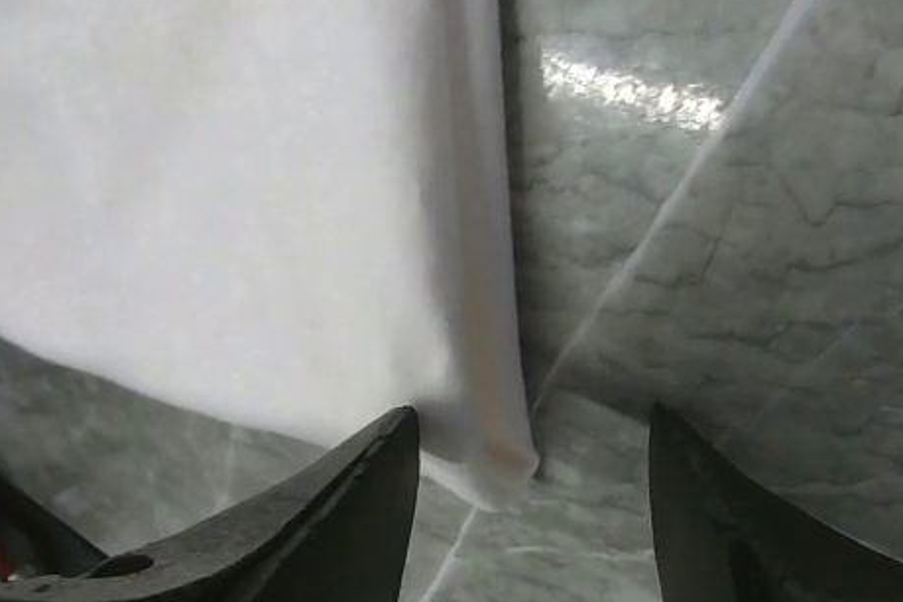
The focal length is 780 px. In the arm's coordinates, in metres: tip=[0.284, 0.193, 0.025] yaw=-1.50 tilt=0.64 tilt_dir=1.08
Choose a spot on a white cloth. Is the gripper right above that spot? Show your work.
White cloth: pixel (213, 181)
Going straight down, the gripper lands at: (568, 390)
Error right in the image ≈ -0.078 m
Error up in the image ≈ 0.036 m
Image right, in the arm's axes = (cos(yaw), sin(yaw)) = (cos(-1.50), sin(-1.50)) = (0.071, -0.997)
Image up, in the arm's axes = (-sin(yaw), cos(yaw)) = (0.997, 0.071)
Move = error right × image right + error up × image up = -0.078 × (0.071, -0.997) + 0.036 × (0.997, 0.071) = (0.030, 0.080) m
New position = tip + move = (0.284, 0.193) + (0.030, 0.080) = (0.314, 0.273) m
Distance to move = √(0.030² + 0.080²) = 0.085 m
Lined up (within 0.02 m)? 0.085 ≥ 0.02, so no
